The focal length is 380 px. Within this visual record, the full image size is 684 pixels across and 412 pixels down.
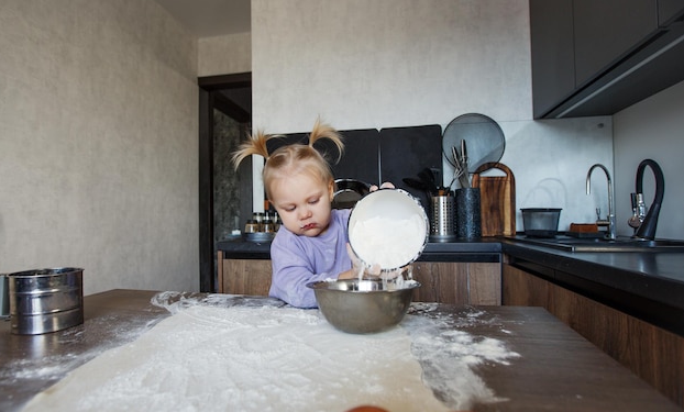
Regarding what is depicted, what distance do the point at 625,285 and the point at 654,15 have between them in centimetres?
71

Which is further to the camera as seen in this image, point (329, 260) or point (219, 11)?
point (219, 11)

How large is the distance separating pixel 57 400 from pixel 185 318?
1.09 feet

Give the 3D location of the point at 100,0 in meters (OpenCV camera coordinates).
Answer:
(-1.44, -1.22, 2.23)

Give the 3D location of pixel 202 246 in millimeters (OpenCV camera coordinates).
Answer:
(-1204, 352, 3242)

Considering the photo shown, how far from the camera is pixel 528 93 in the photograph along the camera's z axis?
1.90 meters

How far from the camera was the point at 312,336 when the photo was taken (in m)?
0.62

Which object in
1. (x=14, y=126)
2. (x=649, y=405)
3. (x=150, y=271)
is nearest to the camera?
(x=649, y=405)

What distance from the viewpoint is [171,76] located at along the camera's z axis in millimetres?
2902

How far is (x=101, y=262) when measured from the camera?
2.17 metres

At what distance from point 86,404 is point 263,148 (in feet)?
2.69

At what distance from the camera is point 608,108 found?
168cm

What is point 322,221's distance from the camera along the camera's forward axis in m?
1.05

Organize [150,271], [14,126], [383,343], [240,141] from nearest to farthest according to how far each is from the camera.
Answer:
[383,343]
[14,126]
[150,271]
[240,141]

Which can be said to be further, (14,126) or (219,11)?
(219,11)

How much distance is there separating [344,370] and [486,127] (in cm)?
174

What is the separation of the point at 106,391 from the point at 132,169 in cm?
237

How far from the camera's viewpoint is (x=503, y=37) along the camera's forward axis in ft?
6.32

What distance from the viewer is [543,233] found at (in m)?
1.60

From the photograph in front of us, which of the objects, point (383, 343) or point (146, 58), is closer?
point (383, 343)

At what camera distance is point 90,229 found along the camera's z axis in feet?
6.90

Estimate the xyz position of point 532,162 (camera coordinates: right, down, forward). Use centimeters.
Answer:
(96, -22, 189)

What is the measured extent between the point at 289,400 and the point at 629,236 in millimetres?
1739
